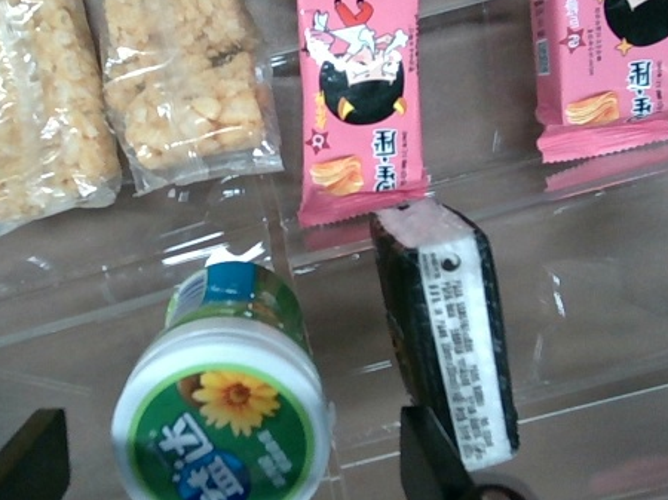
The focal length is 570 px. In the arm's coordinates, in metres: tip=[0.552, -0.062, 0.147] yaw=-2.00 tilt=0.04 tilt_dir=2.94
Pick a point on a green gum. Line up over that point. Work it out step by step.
Green gum: pixel (221, 423)
Going straight down, the gripper lands at: (239, 413)
Gap right in the picture: about -0.003 m
Gap up in the picture: about 0.006 m
Picture right, in the arm's axes = (cos(yaw), sin(yaw)) = (cos(-2.00), sin(-2.00)) = (-0.416, -0.909)
Picture up, in the arm's axes = (-sin(yaw), cos(yaw)) = (0.909, -0.416)
Move = gap right * picture right + gap up * picture up = -0.003 * (-0.416, -0.909) + 0.006 * (0.909, -0.416) = (0.007, 0.000) m
New position = tip + move = (0.552, -0.062) + (0.007, 0.000) = (0.559, -0.062) m
Length of the move = sqrt(0.007^2 + 0.000^2) = 0.007 m
Already lined up (within 0.02 m)? 0.007 < 0.02, so yes
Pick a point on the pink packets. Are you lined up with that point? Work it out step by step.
Pink packets: pixel (364, 61)
Going straight down, the gripper lands at: (239, 413)
Gap right in the picture: about 0.047 m
Gap up in the picture: about 0.101 m
Picture right, in the arm's axes = (cos(yaw), sin(yaw)) = (cos(-2.00), sin(-2.00)) = (-0.416, -0.909)
Picture up, in the arm's axes = (-sin(yaw), cos(yaw)) = (0.909, -0.416)
Move = gap right * picture right + gap up * picture up = 0.047 * (-0.416, -0.909) + 0.101 * (0.909, -0.416) = (0.072, -0.085) m
New position = tip + move = (0.552, -0.062) + (0.072, -0.085) = (0.624, -0.147) m
Length of the move = sqrt(0.072^2 + (-0.085)^2) = 0.111 m
Lined up (within 0.02 m)? 0.111 >= 0.02, so no
